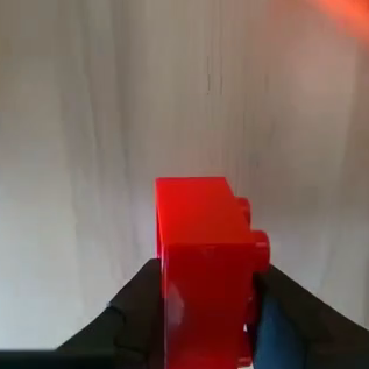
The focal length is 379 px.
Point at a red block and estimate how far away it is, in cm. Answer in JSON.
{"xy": [202, 279], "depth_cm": 7.9}
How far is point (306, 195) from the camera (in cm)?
12.1
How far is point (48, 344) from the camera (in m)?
0.159
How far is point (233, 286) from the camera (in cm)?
8.0
